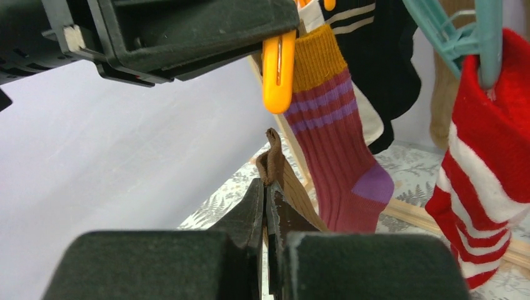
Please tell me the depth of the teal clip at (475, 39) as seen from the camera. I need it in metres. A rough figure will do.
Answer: 0.10 m, roughly.
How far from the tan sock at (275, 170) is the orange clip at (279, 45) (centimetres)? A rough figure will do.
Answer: It's about 7 cm.
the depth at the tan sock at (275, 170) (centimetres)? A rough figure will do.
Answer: That's 16 cm.
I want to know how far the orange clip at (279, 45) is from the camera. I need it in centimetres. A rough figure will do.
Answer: About 13 cm from the camera.
